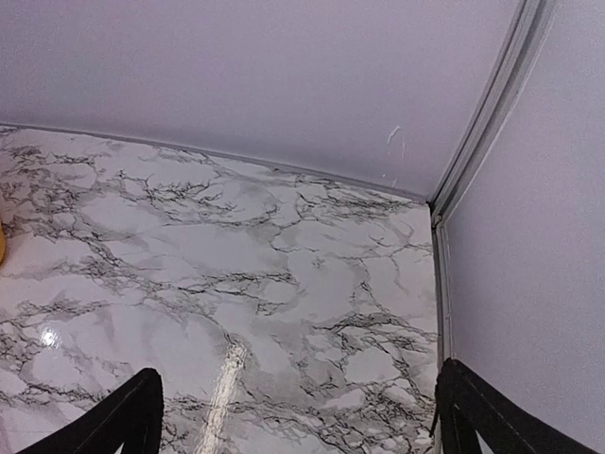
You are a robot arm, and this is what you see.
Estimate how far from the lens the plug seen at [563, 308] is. I don't see any plug in this image.
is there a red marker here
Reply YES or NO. NO.
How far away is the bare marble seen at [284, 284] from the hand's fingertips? I estimate 10 inches.
